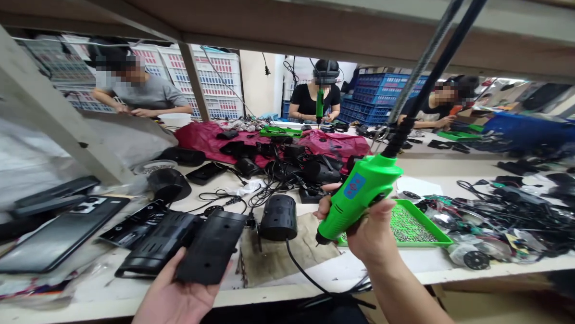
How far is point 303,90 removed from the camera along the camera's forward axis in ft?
4.197

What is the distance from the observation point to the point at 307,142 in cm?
76.0

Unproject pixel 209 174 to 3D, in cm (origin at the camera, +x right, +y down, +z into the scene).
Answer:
(-25.9, 5.8, 49.8)

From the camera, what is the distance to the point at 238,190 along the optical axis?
39.8 centimetres

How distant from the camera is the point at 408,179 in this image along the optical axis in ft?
1.953

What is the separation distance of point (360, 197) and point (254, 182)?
0.342 metres

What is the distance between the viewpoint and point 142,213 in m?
0.308

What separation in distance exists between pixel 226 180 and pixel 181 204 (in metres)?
0.147

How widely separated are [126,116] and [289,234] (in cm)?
63.7

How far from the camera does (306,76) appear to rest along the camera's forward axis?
63.06 inches

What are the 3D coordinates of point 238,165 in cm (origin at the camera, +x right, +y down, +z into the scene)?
(-18.3, 1.8, 56.3)

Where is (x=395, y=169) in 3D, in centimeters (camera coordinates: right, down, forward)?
(9.5, 0.9, 13.2)

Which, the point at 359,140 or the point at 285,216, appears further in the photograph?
the point at 359,140

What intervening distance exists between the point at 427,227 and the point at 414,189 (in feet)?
0.720

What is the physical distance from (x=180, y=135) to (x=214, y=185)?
384mm

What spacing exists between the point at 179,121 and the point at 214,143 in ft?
1.307

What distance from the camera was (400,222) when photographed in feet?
1.253

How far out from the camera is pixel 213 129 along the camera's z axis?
83.5cm

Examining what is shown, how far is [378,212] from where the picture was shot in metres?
0.140
